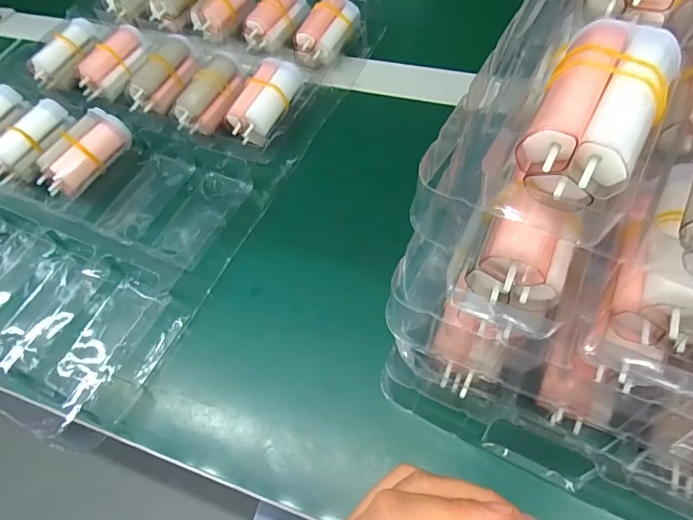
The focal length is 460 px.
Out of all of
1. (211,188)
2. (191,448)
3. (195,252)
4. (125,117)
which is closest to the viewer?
(191,448)

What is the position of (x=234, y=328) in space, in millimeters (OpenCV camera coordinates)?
(-67, 41, 273)

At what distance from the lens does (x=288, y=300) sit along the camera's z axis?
28.1cm

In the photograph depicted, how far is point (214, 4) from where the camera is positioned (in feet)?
1.299

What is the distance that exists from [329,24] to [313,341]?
0.258 metres

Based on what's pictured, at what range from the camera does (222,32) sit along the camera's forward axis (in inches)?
15.79

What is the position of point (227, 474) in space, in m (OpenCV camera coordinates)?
(-0.061, 0.110, 0.235)

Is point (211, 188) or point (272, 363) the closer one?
point (272, 363)

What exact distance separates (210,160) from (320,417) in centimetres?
20.0

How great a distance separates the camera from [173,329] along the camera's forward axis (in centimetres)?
27.3

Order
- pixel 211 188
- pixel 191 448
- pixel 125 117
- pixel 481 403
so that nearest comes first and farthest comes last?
pixel 481 403 → pixel 191 448 → pixel 211 188 → pixel 125 117

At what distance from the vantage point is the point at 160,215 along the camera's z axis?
0.322 m

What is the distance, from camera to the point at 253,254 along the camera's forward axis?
0.301 metres

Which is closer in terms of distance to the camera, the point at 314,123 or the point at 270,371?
the point at 270,371

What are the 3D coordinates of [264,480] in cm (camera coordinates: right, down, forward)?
(-4.2, 11.2, 23.2)

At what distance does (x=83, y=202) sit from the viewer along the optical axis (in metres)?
0.326

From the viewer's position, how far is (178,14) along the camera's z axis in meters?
0.416

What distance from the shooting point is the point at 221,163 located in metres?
0.340

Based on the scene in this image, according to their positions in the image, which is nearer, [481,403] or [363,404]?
[481,403]

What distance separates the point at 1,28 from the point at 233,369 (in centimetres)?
46.4

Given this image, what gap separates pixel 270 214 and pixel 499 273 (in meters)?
0.184

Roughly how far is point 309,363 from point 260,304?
0.159 feet

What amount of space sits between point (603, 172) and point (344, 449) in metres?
0.175
